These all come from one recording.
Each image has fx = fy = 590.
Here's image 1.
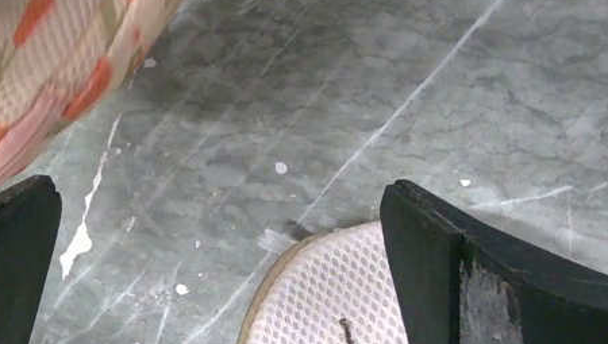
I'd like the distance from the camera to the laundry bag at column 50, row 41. Roughly 19.2cm.
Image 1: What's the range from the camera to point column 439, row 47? Roughly 30.9cm.
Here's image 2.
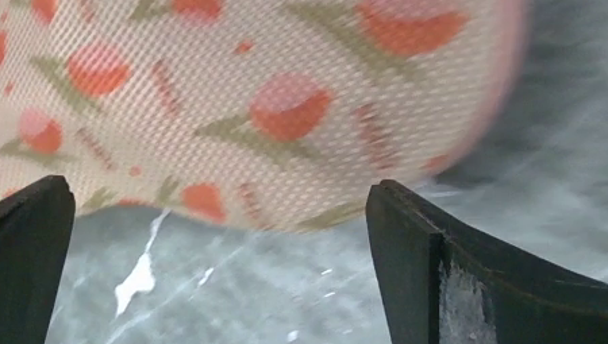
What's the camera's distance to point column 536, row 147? Roughly 19.7cm.
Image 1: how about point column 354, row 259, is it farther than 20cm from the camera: Yes.
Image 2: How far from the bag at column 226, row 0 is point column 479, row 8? Roughly 8.2cm.
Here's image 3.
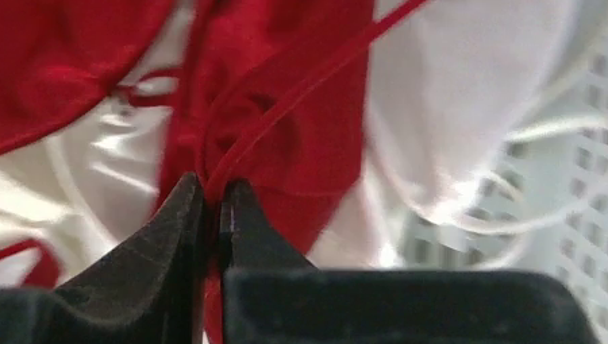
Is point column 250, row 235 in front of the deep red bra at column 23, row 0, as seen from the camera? Yes.
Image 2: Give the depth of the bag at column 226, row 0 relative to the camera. Roughly 19.4cm.
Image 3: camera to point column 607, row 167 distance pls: Roughly 17.9cm.
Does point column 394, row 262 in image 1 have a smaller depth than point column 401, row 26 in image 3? Yes.
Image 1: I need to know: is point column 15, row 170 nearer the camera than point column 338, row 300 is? Yes.
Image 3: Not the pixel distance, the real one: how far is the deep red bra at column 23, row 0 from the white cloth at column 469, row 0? Roughly 14.6cm.
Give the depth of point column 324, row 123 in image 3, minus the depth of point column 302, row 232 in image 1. -15.1cm.
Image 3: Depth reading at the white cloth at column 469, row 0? Roughly 19.0cm.
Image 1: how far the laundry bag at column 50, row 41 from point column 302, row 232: Roughly 17.9cm.
